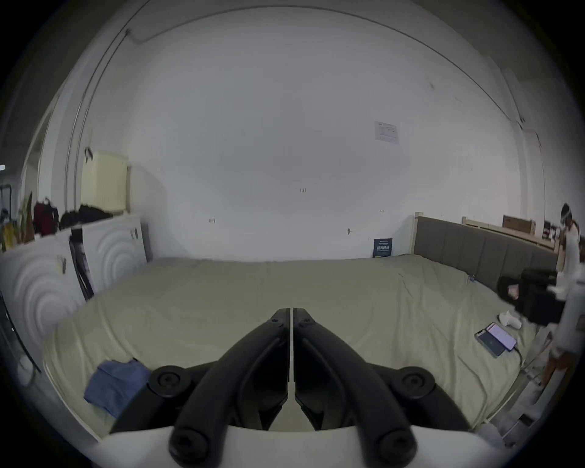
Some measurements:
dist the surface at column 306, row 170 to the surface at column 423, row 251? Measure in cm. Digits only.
105.2

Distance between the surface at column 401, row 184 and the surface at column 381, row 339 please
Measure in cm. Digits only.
121.3

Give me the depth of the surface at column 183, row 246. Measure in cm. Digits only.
118.3

